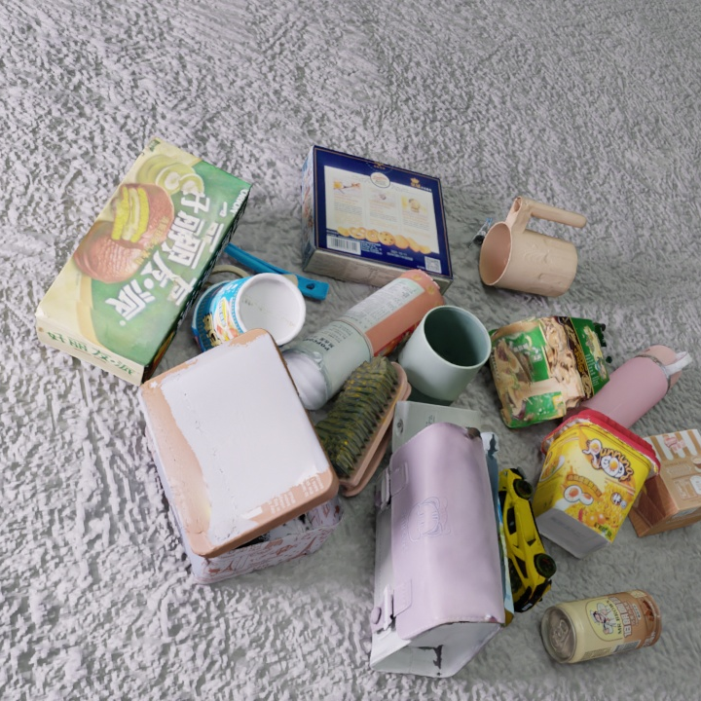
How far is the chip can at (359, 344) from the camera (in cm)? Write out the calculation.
Edges: (294, 385), (440, 292)
True size across the line of sight ≈ 19.1 cm
Apparent size = √((440 − 294)² + (385 − 292)²) = 173 px
Focal length ≈ 890 px
Distance from the camera = focal length × true size ÷ apparent size = 890 × 19.1 ÷ 173 = 98.3 cm
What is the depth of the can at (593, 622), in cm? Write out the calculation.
Edges: (541, 638), (661, 614)
True size across the line of sight ≈ 12.4 cm
Apparent size = √((661 − 541)² + (638 − 614)²) = 122 px
Distance from the camera = focal length × true size ÷ apparent size = 890 × 12.4 ÷ 122 = 90.5 cm
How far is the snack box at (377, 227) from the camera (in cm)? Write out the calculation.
Edges: (302, 221), (446, 221)
True size across the line of sight ≈ 18.1 cm
Apparent size = 446 − 302 = 144 px
Distance from the camera = focal length × true size ÷ apparent size = 890 × 18.1 ÷ 144 = 111.9 cm
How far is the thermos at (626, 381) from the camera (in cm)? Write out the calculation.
Edges: (576, 410), (691, 358)
True size across the line of sight ≈ 15.6 cm
Apparent size = √((691 − 576)² + (410 − 358)²) = 126 px
Distance from the camera = focal length × true size ÷ apparent size = 890 × 15.6 ÷ 126 = 110.2 cm
